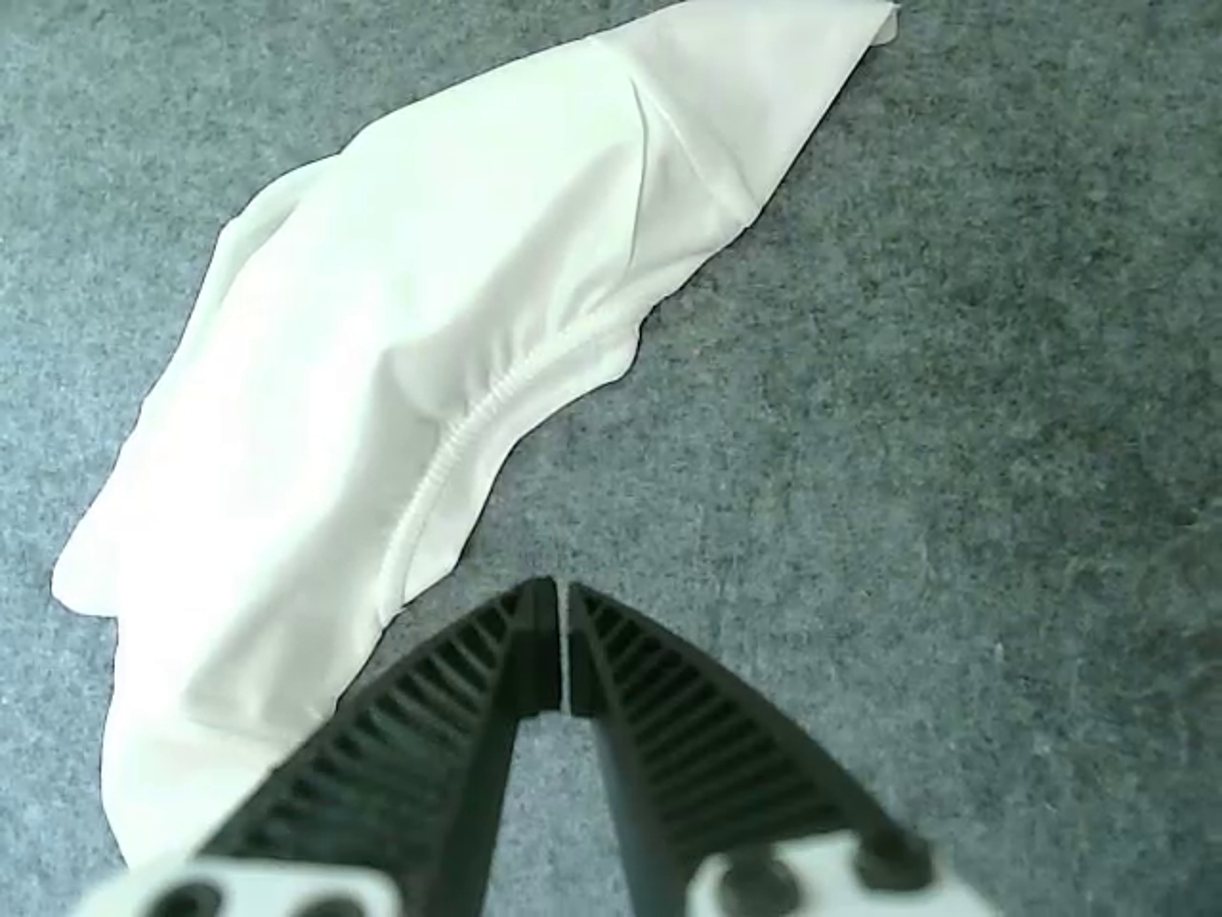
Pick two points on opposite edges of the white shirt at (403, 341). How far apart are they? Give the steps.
Actual size ≈ 11.9 cm
Opposite edges: (247, 207), (518, 440)
Size in pixels = sqrt((518 - 247)^2 + (440 - 207)^2) = 357 px
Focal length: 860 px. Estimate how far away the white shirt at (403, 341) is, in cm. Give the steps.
Distance from the camera = focal length * actual size / size in pixels = 860 * 11.9 / 357 = 28.7 cm
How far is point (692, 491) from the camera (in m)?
0.299
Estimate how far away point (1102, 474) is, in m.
0.274
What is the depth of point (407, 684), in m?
0.107
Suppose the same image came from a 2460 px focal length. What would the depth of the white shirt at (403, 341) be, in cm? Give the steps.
Distance from the camera = focal length * actual size / size in pixels = 2460 * 11.9 / 357 = 82.0 cm
